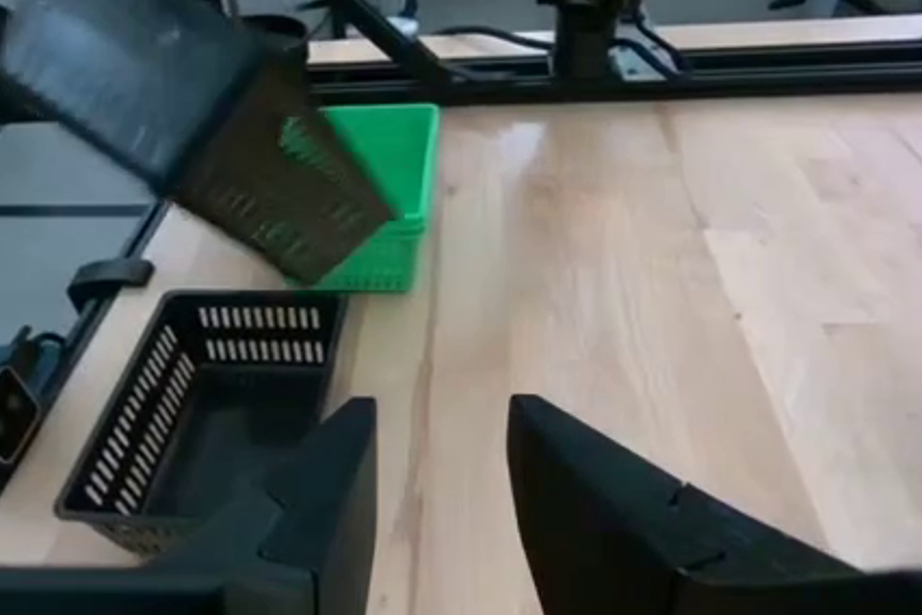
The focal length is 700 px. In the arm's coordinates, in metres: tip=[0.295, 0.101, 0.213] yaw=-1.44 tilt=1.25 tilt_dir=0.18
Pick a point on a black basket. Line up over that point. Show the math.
Black basket: at (213, 408)
Going straight down, the gripper lands: below the picture
Gap right in the picture: about -0.137 m
Gap up in the picture: about 0.211 m
Picture right, in the arm's axes = (cos(yaw), sin(yaw)) = (cos(-1.44), sin(-1.44)) = (0.130, -0.991)
Picture up, in the arm's axes = (-sin(yaw), cos(yaw)) = (0.991, 0.130)
Move = gap right * picture right + gap up * picture up = -0.137 * (0.130, -0.991) + 0.211 * (0.991, 0.130) = (0.191, 0.163) m
Goal = tip + move = (0.295, 0.101) + (0.191, 0.163) = (0.486, 0.264) m
Length of the move = sqrt(0.191^2 + 0.163^2) = 0.251 m
Already lined up (within 0.02 m)? 0.251 >= 0.02, so no
